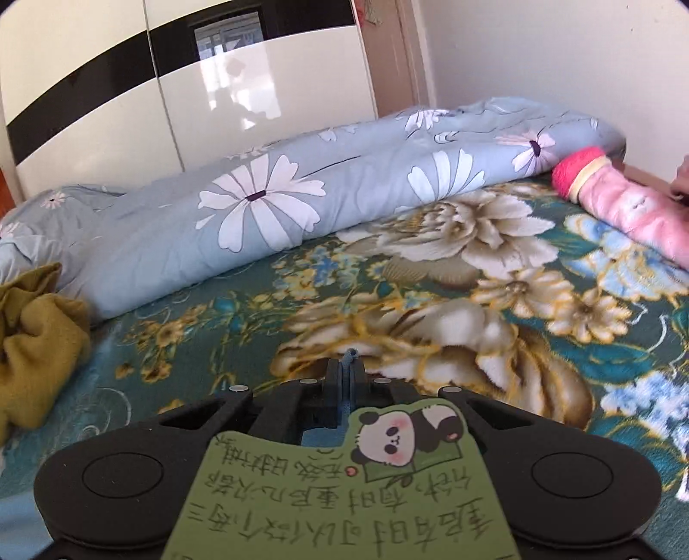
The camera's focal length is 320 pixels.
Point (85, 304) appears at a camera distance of 29.9 centimeters.
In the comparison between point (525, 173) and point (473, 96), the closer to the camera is point (525, 173).
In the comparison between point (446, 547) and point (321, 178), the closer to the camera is point (446, 547).
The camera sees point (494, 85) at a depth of 183.0 centimeters.
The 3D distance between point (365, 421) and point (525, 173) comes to 50.9 centimeters.
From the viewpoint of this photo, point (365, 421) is 6.3 centimeters away.
